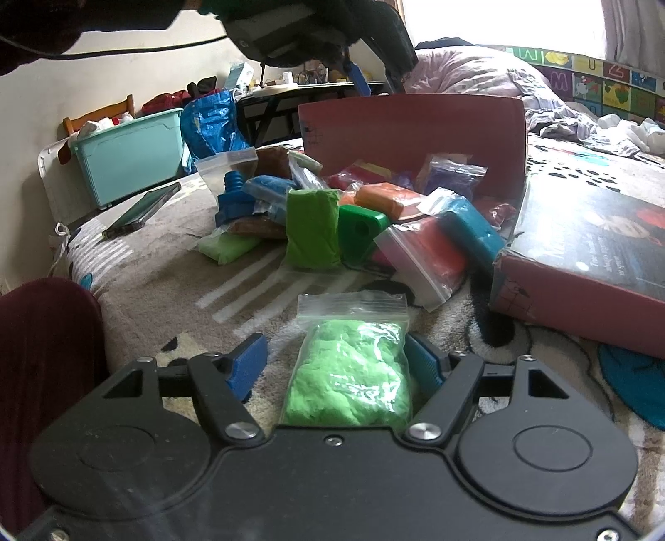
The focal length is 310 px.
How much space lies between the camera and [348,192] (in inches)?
8.85

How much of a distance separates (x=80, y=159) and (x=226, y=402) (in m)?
1.269

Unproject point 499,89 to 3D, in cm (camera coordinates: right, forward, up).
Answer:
(64.9, 93.5, 70.0)

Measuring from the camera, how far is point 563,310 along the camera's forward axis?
0.121m

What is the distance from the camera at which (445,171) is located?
22.3 cm

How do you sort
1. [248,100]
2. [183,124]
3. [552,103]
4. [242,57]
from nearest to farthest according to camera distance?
[552,103]
[183,124]
[248,100]
[242,57]

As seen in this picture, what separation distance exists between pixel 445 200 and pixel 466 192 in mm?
38

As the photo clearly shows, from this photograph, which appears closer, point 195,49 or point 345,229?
point 345,229

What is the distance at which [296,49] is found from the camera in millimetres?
219

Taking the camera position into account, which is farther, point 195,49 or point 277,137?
point 277,137

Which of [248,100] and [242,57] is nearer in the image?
[248,100]

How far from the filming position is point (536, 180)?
23.6 centimetres

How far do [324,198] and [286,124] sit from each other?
2.126 m

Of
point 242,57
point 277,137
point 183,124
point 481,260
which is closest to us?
point 481,260

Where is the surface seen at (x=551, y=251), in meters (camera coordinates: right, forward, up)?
(0.113, 0.132, 0.009)

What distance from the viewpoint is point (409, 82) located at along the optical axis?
1.197 metres

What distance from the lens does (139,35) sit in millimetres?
1070

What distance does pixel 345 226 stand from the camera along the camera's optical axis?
0.645ft

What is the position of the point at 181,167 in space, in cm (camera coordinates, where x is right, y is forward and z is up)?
(-63.7, 113.3, 42.4)

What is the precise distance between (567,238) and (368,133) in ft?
0.810

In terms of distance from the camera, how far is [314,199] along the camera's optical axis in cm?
19.1

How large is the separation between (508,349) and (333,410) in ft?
0.296

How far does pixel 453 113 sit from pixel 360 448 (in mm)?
305
